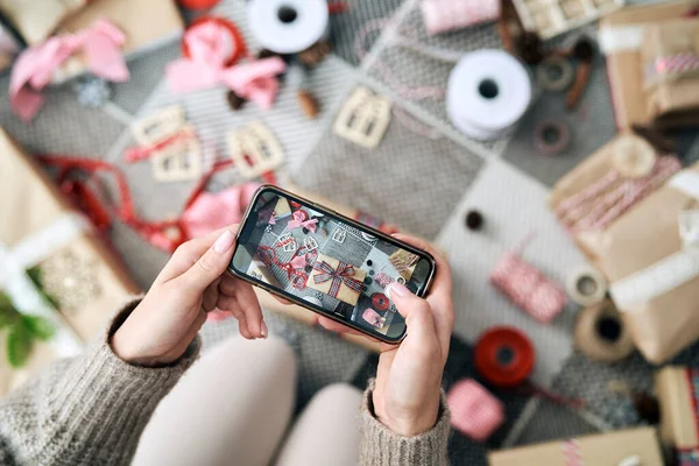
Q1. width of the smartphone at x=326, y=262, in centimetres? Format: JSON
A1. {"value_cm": 7.7}

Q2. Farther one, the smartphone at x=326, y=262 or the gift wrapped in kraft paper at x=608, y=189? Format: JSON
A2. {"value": "gift wrapped in kraft paper"}

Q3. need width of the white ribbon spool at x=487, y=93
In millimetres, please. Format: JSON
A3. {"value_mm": 100}

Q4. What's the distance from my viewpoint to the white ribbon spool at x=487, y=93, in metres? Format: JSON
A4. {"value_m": 0.896}

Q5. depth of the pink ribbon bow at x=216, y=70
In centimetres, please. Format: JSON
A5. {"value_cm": 94.9}

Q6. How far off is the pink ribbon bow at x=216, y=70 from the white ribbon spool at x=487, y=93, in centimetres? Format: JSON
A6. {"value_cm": 31.4}

